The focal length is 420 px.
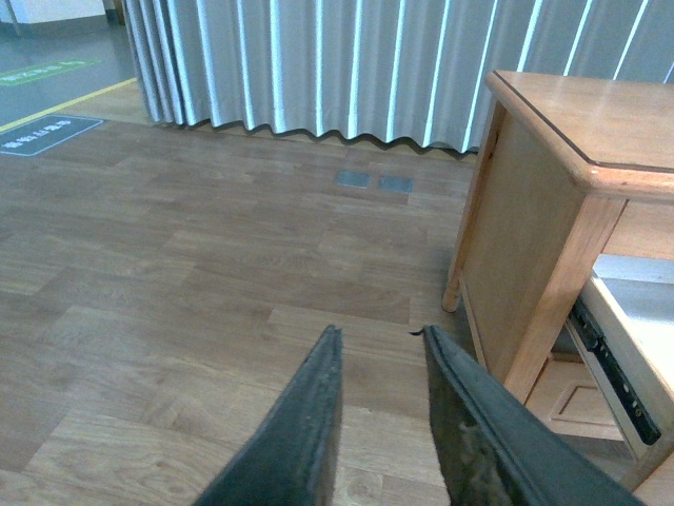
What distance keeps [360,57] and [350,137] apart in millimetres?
322

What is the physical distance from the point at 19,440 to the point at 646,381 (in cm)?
85.3

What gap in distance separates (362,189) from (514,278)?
3.245 feet

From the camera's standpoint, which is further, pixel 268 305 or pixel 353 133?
pixel 353 133

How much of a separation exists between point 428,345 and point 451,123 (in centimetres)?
181.8

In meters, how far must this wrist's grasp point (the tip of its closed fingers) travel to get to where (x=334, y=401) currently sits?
0.032

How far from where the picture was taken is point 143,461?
0.649m

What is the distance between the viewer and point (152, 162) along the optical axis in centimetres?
159.1

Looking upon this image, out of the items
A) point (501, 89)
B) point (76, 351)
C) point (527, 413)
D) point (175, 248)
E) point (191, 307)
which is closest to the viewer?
point (527, 413)

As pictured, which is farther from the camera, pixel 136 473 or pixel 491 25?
pixel 491 25

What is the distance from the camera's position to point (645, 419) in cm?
33.9

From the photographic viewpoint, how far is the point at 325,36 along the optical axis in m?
1.604

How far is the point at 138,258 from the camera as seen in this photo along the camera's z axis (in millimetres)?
1088

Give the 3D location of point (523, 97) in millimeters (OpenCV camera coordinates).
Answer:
(247, -214, 551)

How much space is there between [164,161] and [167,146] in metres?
0.169

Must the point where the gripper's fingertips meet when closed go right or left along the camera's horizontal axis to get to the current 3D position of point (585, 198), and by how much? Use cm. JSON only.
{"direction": "right", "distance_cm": 21.6}

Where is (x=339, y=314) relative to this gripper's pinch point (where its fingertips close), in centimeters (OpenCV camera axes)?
(-0.4, 10.7, 85.4)

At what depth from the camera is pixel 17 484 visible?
2.005 feet

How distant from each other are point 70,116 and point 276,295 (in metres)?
1.673

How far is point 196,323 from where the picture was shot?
91.1 cm

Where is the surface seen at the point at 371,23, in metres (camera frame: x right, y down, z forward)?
(0.128, -0.880, 1.559)

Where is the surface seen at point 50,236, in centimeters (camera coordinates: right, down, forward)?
(-79.0, -6.3, 114.7)

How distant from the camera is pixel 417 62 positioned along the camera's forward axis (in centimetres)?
162.5

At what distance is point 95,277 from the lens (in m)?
1.016

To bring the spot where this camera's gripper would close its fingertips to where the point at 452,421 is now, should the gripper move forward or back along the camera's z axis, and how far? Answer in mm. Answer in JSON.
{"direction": "back", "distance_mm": 24}

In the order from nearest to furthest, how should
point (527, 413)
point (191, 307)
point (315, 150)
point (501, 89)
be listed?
point (527, 413) < point (501, 89) < point (191, 307) < point (315, 150)

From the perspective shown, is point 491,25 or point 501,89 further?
point 491,25
